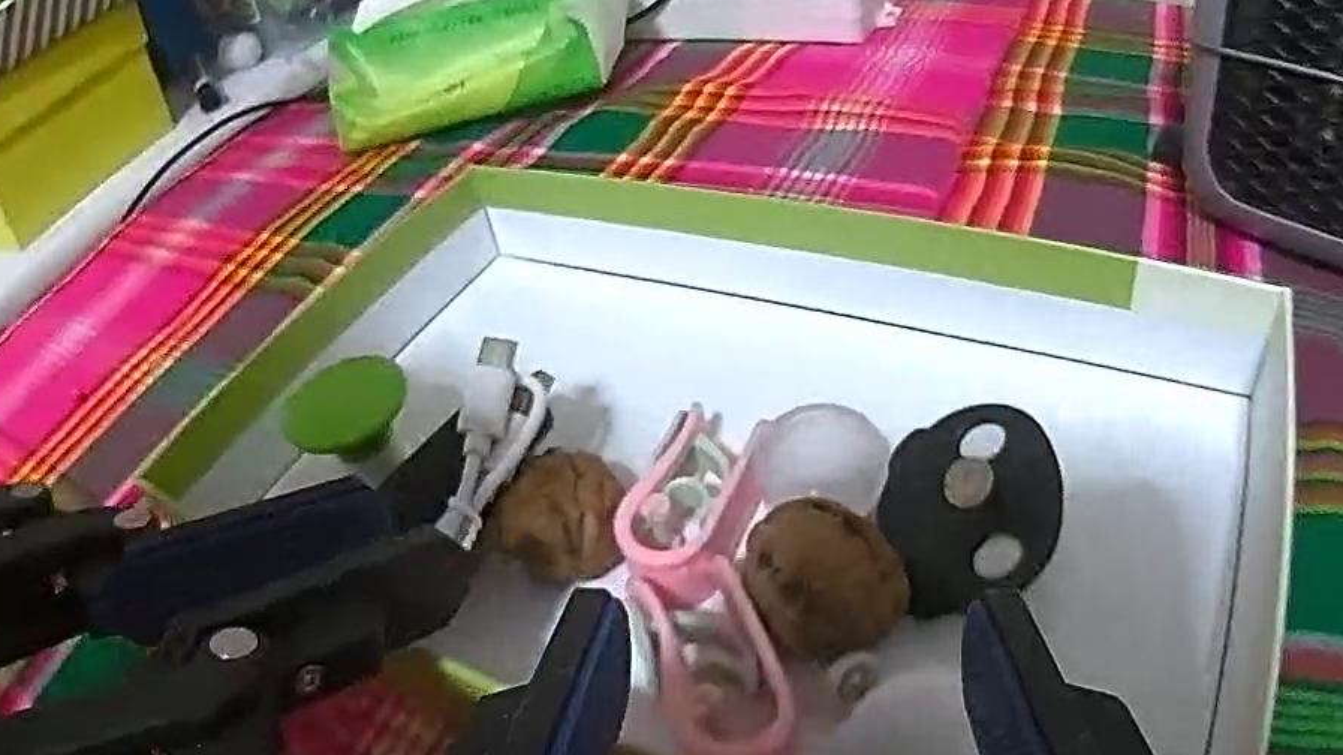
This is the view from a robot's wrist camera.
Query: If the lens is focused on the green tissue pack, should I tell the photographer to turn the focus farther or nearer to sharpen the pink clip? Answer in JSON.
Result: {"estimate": "nearer"}
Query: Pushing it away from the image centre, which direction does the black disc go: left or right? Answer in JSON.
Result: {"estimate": "right"}
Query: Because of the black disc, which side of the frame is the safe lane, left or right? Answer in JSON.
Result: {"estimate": "left"}
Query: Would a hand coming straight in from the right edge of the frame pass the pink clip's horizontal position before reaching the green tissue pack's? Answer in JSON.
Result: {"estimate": "yes"}
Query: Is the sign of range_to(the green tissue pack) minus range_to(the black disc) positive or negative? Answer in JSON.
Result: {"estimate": "positive"}
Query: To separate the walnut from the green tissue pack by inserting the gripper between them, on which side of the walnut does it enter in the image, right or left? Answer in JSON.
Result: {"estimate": "left"}
